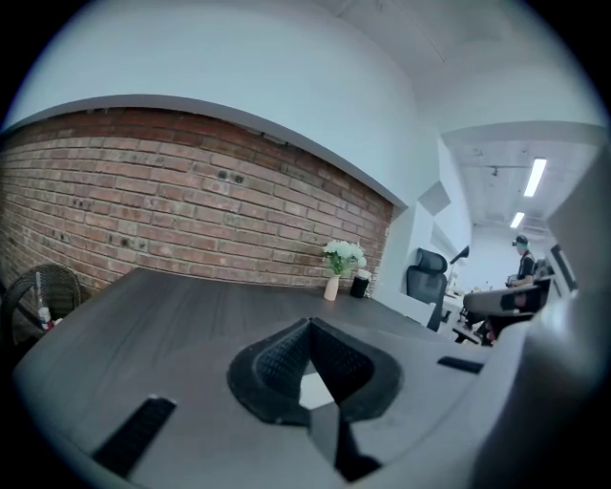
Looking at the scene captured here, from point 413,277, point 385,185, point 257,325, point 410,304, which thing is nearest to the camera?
point 257,325

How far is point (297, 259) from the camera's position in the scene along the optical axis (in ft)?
2.358

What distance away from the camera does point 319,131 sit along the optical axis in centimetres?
51.6

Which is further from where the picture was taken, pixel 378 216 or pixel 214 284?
pixel 378 216

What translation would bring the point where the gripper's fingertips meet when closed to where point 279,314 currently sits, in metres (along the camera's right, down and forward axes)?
(-0.101, 0.178, 0.334)

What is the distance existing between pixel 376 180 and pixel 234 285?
877 mm

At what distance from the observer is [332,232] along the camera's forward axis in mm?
793

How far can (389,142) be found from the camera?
0.717m

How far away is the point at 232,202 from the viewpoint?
0.546 metres

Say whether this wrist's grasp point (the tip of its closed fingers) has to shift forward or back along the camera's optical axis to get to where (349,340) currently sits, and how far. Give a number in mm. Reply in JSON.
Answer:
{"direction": "back", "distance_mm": 38}

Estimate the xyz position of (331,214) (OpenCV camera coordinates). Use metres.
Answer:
(0.133, -0.167, 0.773)

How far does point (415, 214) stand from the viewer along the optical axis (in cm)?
87.3

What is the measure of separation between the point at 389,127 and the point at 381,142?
183 mm

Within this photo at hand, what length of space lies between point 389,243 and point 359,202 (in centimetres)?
42.3

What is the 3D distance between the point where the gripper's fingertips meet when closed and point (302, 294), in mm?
569

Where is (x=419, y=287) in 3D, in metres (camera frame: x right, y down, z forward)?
(0.788, 0.297, 0.844)

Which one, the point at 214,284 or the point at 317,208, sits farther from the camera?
the point at 317,208

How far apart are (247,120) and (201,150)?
22.2 centimetres

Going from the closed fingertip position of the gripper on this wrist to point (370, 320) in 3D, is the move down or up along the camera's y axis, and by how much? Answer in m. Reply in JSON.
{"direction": "down", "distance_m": 0.258}

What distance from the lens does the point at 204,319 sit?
12.20 inches

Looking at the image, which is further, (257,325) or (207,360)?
(257,325)

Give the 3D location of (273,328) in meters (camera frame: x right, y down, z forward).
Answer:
(-0.096, 0.236, 0.370)

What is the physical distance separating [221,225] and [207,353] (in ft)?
1.532

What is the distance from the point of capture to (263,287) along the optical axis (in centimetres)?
61.9

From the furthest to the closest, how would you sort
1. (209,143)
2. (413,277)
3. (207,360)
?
(413,277) → (209,143) → (207,360)

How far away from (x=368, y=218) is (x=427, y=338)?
74.5cm

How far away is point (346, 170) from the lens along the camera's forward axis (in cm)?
69.7
